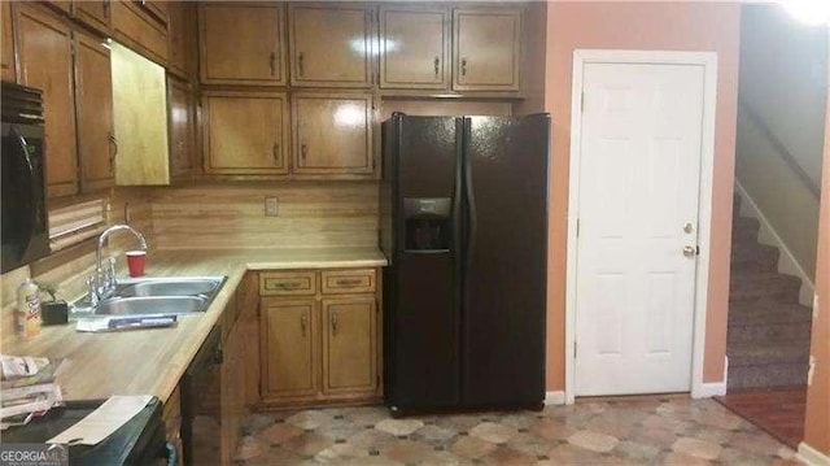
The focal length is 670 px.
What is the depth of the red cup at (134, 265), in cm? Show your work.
Endpoints: (136, 250), (136, 277)
Real size ≈ 13.3 cm
Apparent size = 277 − 250 = 27 px
Distance = focal length × real size ÷ apparent size = 670 × 13.3 ÷ 27 = 330.0 cm
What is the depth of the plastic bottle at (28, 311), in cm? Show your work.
Endpoints: (27, 279), (30, 337)
Real size ≈ 18.7 cm
Apparent size = √((30 − 27)² + (337 − 279)²) = 58 px
Distance = focal length × real size ÷ apparent size = 670 × 18.7 ÷ 58 = 216.0 cm
